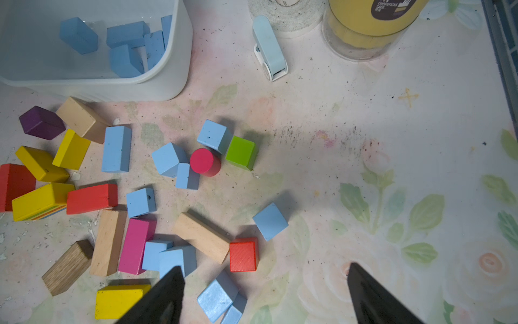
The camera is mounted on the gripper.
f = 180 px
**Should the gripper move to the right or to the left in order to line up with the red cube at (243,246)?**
left

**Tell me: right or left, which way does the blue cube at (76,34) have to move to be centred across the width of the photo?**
right

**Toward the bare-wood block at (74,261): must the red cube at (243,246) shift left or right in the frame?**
left

